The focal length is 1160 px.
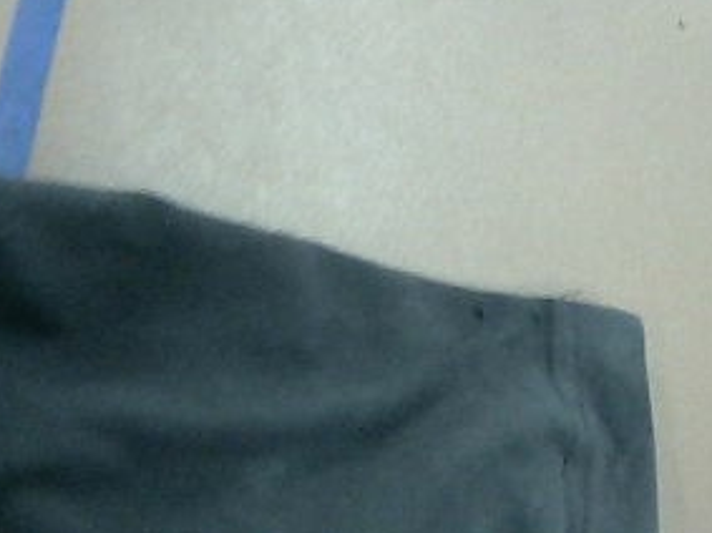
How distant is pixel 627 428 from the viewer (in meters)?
0.285

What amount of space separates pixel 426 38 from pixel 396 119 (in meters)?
0.029

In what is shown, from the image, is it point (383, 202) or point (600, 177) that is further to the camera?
point (600, 177)

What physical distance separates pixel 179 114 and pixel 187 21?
2.5cm

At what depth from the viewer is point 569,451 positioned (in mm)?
279

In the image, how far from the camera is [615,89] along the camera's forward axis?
332 millimetres

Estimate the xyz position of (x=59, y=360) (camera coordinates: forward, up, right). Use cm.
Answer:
(23.8, -1.8, -5.8)

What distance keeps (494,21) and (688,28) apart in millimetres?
74

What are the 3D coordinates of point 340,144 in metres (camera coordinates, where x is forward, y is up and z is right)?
(0.286, 0.030, -0.004)

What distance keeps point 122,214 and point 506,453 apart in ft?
0.340

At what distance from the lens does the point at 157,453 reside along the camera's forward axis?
24.0 centimetres

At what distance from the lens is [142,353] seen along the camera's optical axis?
0.805ft

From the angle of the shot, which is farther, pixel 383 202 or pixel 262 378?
pixel 383 202

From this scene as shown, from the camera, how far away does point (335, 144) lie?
0.937ft

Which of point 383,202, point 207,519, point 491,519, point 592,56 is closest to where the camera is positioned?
point 207,519

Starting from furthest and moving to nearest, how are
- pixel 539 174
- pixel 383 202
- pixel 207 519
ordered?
pixel 539 174 > pixel 383 202 > pixel 207 519

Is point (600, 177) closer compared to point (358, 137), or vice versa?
point (358, 137)

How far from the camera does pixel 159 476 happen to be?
239mm

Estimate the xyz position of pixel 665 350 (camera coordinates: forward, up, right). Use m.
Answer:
(0.307, -0.022, 0.082)

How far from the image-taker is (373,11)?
30.4cm

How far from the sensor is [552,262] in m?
0.301

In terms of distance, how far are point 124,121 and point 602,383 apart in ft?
0.432

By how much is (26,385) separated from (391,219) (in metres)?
0.095
